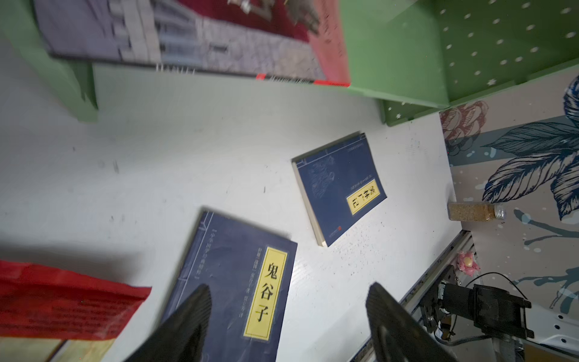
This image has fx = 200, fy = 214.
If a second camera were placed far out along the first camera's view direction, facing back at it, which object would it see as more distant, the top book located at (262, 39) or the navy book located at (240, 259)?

the top book

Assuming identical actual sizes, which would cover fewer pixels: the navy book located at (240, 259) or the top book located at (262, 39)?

the navy book

